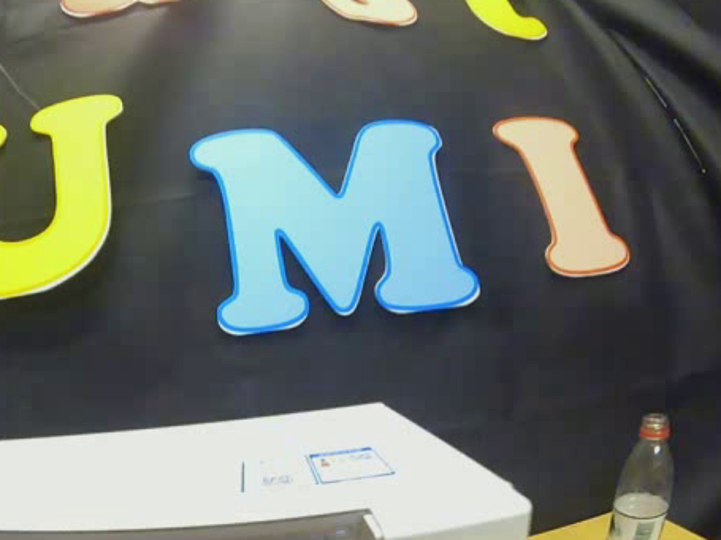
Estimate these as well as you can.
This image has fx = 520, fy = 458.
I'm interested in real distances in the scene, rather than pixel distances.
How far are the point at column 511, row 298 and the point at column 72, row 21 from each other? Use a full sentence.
The actual distance between the point at column 511, row 298 and the point at column 72, row 21 is close to 32.4 inches.
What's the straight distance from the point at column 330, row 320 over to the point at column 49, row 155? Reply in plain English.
Straight-line distance, the point at column 330, row 320 to the point at column 49, row 155: 18.0 inches.
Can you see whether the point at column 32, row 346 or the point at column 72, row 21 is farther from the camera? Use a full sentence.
Depth comparison of the point at column 32, row 346 and the point at column 72, row 21: the farther is the point at column 72, row 21.
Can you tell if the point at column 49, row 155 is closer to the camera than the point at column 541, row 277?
yes
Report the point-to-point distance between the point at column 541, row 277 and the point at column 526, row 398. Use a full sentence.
Going straight from the point at column 541, row 277 to the point at column 526, row 398 covers 7.4 inches.
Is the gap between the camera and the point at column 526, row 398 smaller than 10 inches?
no
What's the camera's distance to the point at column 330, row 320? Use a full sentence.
The distance between the lens and the point at column 330, row 320 is 24.7 inches.
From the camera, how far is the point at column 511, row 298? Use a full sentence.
The z-distance from the camera to the point at column 511, row 298 is 27.2 inches.
